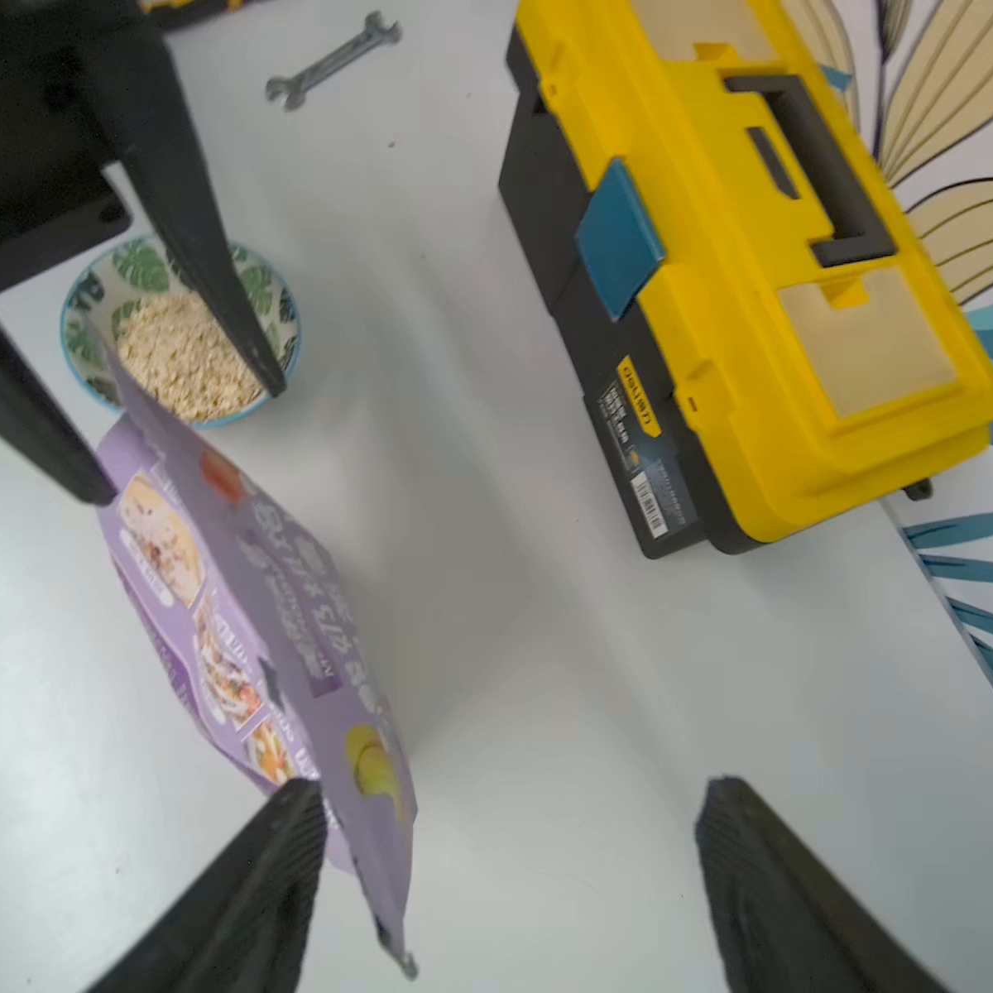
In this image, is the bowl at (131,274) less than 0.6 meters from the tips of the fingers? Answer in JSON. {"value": true}
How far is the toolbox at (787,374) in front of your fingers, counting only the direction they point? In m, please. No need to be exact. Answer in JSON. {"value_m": 0.20}
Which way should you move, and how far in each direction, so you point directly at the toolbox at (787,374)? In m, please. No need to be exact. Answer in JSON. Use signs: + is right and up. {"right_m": 0.13, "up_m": 0.02}
